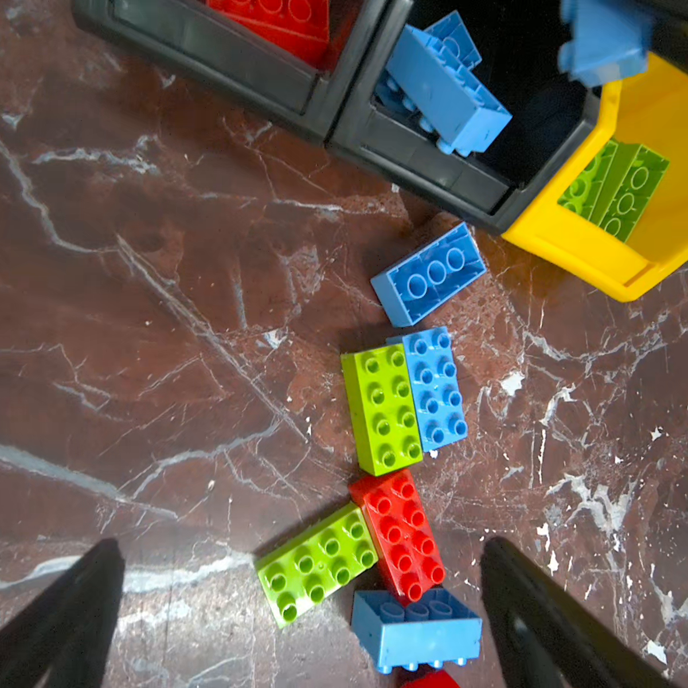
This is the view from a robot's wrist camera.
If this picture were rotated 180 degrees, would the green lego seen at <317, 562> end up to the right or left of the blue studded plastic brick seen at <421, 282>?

Right.

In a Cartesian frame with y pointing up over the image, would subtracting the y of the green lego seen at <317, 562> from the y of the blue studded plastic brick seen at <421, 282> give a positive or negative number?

Positive.

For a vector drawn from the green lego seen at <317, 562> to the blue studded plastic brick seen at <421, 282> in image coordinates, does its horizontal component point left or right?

Right.

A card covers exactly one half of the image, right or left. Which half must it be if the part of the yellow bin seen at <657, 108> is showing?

Left.

